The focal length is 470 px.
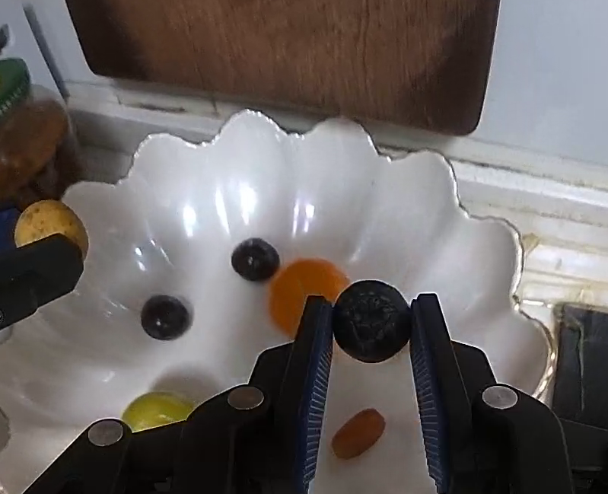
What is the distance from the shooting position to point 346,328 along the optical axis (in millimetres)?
117

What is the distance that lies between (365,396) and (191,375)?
9.8 cm

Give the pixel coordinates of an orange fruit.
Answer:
[307, 291]

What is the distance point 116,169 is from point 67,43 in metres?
0.116

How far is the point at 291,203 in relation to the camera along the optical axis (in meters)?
0.295

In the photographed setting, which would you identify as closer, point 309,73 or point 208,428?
point 208,428

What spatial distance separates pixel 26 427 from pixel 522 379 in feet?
0.786

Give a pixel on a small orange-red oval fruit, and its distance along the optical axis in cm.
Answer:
(358, 433), 21.4 cm

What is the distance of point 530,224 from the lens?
274mm

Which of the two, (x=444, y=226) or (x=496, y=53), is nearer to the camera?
(x=496, y=53)

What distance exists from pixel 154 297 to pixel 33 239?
0.446 feet

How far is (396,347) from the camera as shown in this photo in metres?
0.117

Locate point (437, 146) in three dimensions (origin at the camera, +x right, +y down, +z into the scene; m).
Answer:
(0.081, -0.060, 0.272)

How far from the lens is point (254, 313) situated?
0.898 feet

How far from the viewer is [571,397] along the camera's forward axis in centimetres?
21.6

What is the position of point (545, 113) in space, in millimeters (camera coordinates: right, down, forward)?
(131, -71, 224)

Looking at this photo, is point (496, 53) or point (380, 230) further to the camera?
point (380, 230)

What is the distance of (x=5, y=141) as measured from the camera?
22.8 cm

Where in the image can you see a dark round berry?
[374,321]

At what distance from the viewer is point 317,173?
0.935ft
